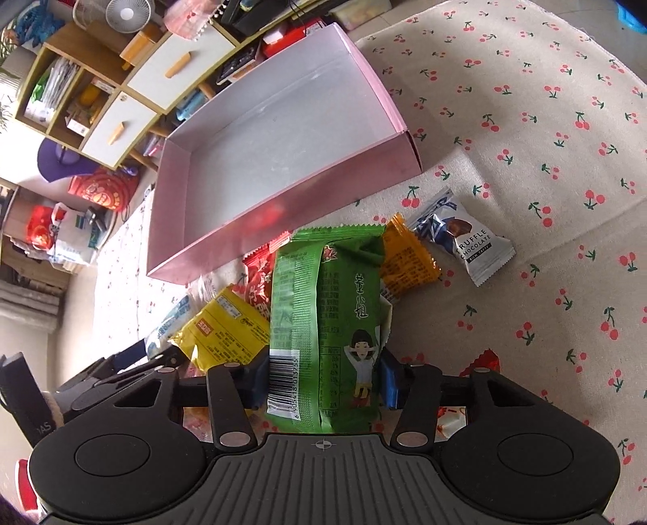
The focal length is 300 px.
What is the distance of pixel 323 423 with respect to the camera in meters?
0.106

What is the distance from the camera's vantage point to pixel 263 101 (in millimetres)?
303

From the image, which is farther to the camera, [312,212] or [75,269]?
[75,269]

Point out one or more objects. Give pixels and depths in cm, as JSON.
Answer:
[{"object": "green snack pack", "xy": [328, 323], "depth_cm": 11.3}, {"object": "orange pack", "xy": [409, 263], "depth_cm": 16.9}, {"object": "yellow pack", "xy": [223, 331], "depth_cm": 18.9}, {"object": "white truffle chocolate", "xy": [465, 238], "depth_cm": 15.2}, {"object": "red pack", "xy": [259, 283], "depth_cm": 21.4}]

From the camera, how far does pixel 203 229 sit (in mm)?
296

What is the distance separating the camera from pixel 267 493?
4.2 centimetres

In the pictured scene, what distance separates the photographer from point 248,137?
30.2 centimetres

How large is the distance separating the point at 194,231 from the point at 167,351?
0.136 metres

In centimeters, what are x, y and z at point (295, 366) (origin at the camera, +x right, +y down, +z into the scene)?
(-1.1, 3.4, 11.3)

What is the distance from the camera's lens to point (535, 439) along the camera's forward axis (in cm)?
4.8

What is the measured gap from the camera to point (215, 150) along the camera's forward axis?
1.070 ft

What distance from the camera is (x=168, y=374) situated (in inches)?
3.29

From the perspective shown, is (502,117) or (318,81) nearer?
(502,117)

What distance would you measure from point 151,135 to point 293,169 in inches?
45.67

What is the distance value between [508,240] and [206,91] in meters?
1.153

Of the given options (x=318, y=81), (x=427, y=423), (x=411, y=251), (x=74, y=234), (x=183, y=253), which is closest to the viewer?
(x=427, y=423)

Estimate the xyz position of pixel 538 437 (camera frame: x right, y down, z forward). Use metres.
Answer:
(0.048, 0.036, 0.048)

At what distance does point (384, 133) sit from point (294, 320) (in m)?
0.175
